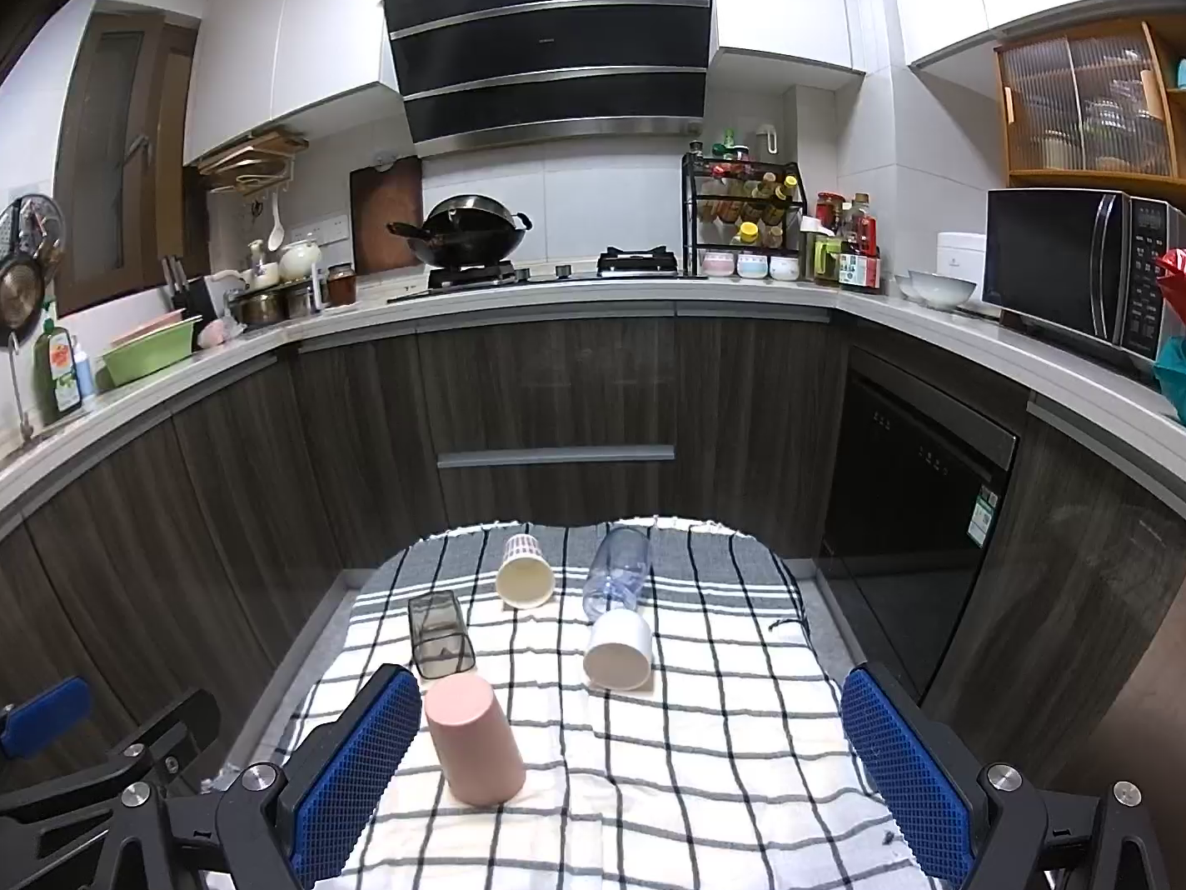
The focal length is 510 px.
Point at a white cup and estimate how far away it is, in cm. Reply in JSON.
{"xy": [615, 661], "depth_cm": 49.5}
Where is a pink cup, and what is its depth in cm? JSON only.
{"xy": [467, 725], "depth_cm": 34.7}
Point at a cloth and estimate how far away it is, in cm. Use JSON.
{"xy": [699, 852], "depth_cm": 34.4}
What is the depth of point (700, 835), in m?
0.36
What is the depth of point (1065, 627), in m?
0.44
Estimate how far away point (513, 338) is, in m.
1.08
